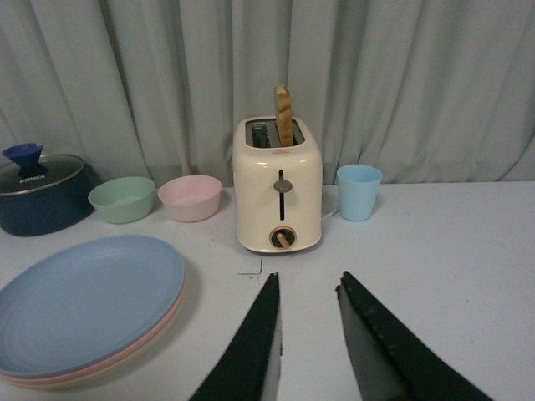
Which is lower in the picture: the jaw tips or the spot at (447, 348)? the spot at (447, 348)
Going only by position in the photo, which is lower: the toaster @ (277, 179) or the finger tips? the finger tips
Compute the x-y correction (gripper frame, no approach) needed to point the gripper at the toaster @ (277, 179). right 0.4 centimetres, then down 12.4 centimetres
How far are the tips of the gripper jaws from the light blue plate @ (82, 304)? 43.0 centimetres
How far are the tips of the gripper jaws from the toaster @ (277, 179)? 35.1 centimetres
